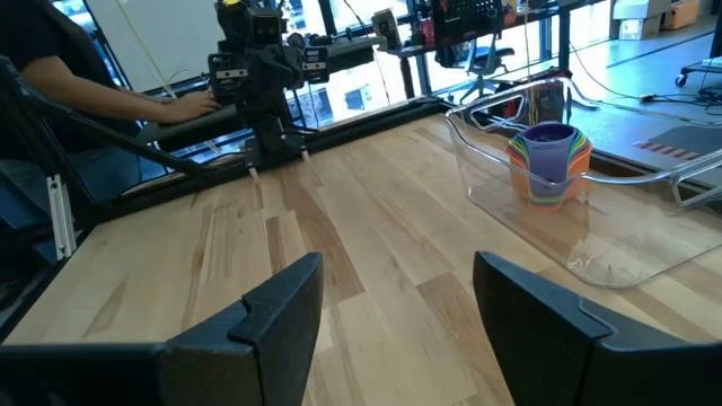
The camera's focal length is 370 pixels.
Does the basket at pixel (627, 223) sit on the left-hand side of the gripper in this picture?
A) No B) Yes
A) No
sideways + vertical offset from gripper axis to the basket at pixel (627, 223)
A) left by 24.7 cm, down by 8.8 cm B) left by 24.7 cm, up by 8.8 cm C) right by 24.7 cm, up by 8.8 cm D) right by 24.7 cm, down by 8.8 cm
D) right by 24.7 cm, down by 8.8 cm
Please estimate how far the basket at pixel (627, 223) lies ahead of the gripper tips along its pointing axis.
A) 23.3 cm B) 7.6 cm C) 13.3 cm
A) 23.3 cm
